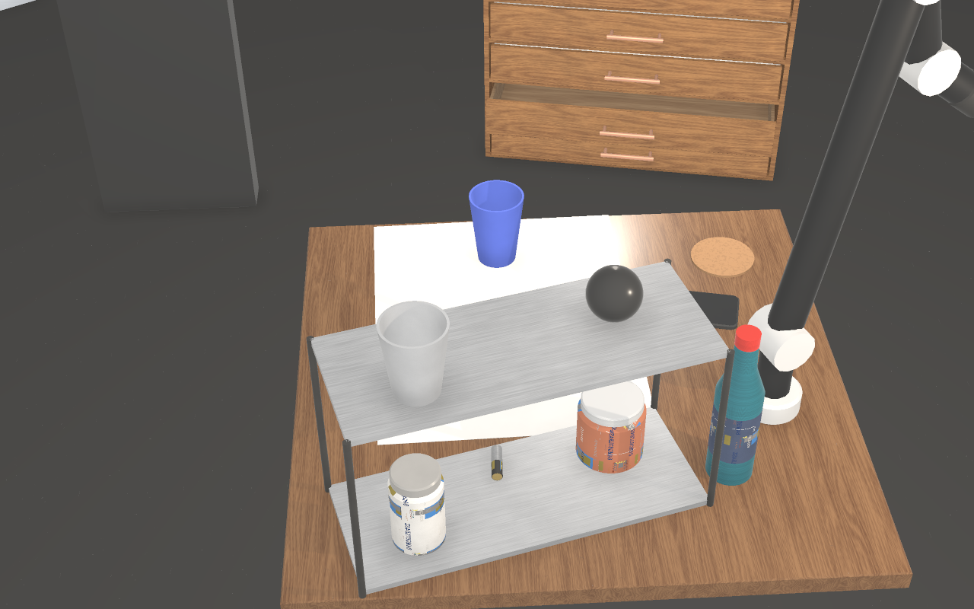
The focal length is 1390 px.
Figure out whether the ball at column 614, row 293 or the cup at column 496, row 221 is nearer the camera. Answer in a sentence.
It's the ball.
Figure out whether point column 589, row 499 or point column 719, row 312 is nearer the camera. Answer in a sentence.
It's point column 589, row 499.
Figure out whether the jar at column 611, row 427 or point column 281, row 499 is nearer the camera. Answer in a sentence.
It's the jar at column 611, row 427.
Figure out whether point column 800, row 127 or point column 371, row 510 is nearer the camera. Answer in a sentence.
It's point column 371, row 510.
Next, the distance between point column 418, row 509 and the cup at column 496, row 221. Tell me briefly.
Best guess: 0.57m.
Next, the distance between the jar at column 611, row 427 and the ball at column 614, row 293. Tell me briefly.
About 0.22m apart.
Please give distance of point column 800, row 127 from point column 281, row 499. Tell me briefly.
roughly 1.88m
